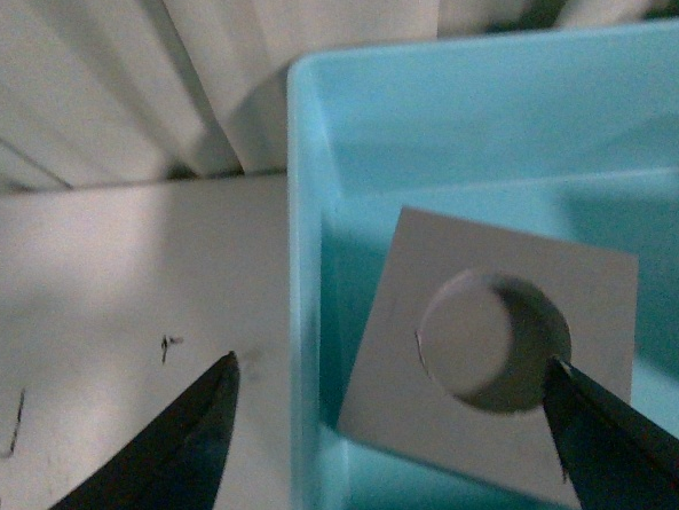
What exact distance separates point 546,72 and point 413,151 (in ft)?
0.240

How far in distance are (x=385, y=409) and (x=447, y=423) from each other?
0.020 meters

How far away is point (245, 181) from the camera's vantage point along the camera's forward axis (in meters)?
0.299

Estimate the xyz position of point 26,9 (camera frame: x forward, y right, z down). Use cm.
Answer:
(18.1, -12.4, -9.7)

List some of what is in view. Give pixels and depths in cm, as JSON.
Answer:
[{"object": "box wall", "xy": [307, 322], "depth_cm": 15.5}]

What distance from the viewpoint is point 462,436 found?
0.141 meters

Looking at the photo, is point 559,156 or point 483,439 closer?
point 483,439

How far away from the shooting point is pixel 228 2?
17.3 cm

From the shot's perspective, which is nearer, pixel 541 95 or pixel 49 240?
pixel 541 95

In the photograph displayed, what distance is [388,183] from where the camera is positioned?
0.892ft

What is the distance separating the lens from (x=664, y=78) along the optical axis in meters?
0.215

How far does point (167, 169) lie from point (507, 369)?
9.37 inches

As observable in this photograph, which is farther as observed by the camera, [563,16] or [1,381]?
[1,381]

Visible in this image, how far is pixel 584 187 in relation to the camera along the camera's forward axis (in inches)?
10.90

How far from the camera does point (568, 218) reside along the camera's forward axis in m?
0.268

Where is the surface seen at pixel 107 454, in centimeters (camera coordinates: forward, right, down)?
(22.9, -11.9, 10.2)

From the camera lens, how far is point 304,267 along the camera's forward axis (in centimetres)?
16.1

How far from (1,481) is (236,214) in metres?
0.186
